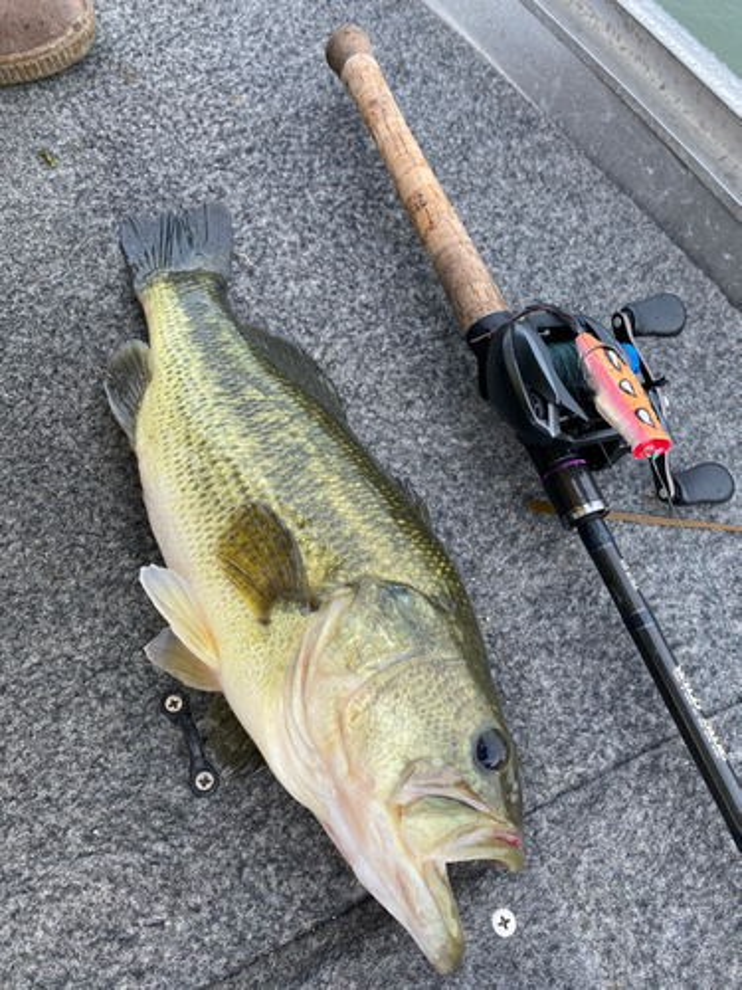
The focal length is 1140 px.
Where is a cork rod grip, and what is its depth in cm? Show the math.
Position in the image: (414, 179)
Edges: (339, 28), (481, 313)
Size in pixels = sqrt((481 - 339)**2 + (313 - 28)**2) = 318 px
Actual size ~ 17.4 cm
Distance from the camera = focal length * actual size / size in pixels = 1140 * 17.4 / 318 = 62.4 cm
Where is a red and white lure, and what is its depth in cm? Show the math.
Position in the image: (620, 396)
Edges: (580, 333), (655, 452)
Size in pixels = sqrt((655 - 580)**2 + (452 - 333)**2) = 141 px
Actual size ~ 6.3 cm
Distance from the camera = focal length * actual size / size in pixels = 1140 * 6.3 / 141 = 50.9 cm
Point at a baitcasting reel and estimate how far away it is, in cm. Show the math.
Position in the image: (566, 396)
Edges: (479, 319), (733, 484)
Size in pixels = sqrt((733 - 479)**2 + (484 - 319)**2) = 303 px
Actual size ~ 14.3 cm
Distance from the camera = focal length * actual size / size in pixels = 1140 * 14.3 / 303 = 53.8 cm
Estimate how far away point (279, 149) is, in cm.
68.7
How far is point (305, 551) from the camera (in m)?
0.48
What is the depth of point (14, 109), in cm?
66.4
